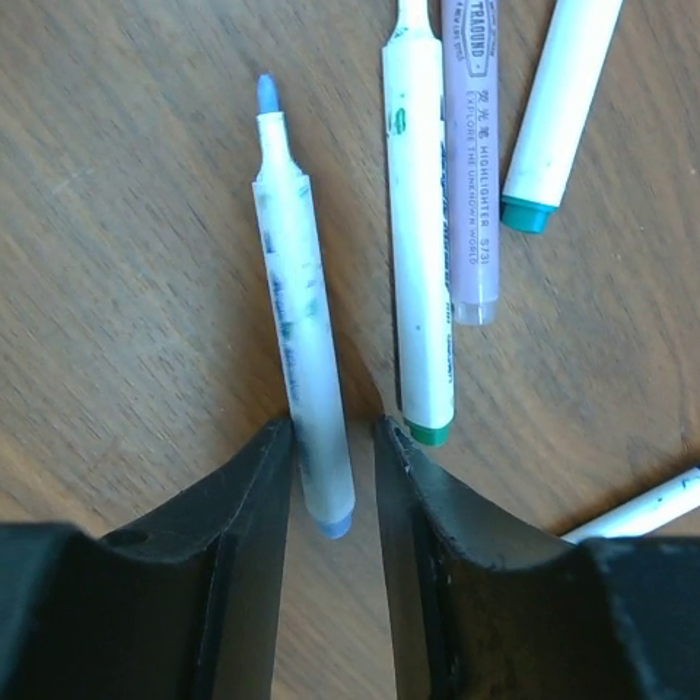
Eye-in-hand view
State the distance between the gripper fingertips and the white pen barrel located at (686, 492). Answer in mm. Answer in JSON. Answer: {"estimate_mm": 102}
